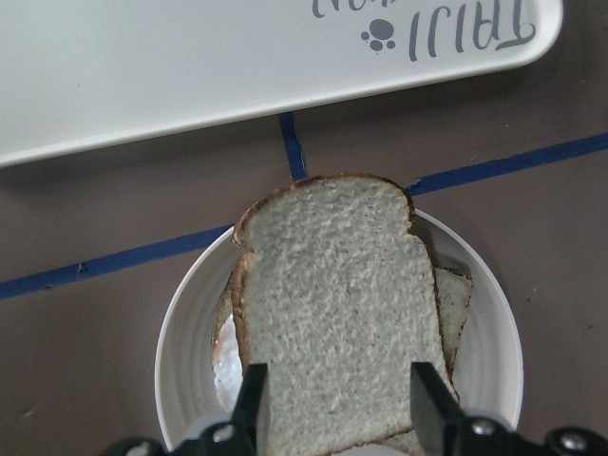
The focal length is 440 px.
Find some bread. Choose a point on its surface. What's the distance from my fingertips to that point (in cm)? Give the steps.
Where the fingertips would meet: at (338, 387), depth ≈ 16.0 cm
Bread: at (321, 313), depth ≈ 21.7 cm
Forward = object depth - fingertip depth = 21.7 - 16.0 = 5.7 cm
Right of the fingertips ≈ -0.4 cm
Down from the fingertips ≈ -1.6 cm
Straight-line distance = sqrt(forward^2 + right^2 + down^2) = sqrt(5.7^2 + (-0.4)^2 + (-1.6)^2) = 5.9 cm
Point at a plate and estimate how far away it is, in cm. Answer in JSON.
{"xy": [488, 374], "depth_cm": 25.3}
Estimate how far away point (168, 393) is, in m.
0.24
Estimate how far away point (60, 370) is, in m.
0.26
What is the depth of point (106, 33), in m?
0.26
